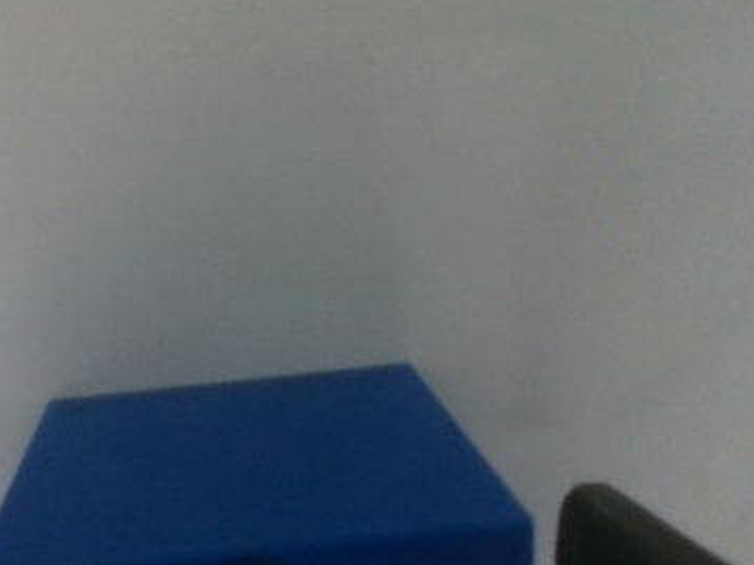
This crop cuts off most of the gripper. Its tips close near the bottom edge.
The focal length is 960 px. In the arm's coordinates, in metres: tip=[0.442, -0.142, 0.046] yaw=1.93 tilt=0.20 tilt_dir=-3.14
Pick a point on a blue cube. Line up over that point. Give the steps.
Blue cube: pixel (253, 527)
Where the gripper would land: (292, 560)
Offset right in the picture ≈ -0.006 m
Offset up in the picture ≈ 0.014 m
Picture right, in the arm's axes = (cos(yaw), sin(yaw)) = (cos(1.93), sin(1.93)) = (-0.352, 0.936)
Picture up, in the arm's axes = (-sin(yaw), cos(yaw)) = (-0.936, -0.352)
Move = offset right · picture right + offset up · picture up = -0.006 · (-0.352, 0.936) + 0.014 · (-0.936, -0.352) = (-0.011, -0.011) m
New position = tip + move = (0.442, -0.142) + (-0.011, -0.011) = (0.431, -0.153) m
Distance to move = √((-0.011)² + (-0.011)²) = 0.016 m
Lined up before the move (within 0.02 m)? 0.016 < 0.02, so yes
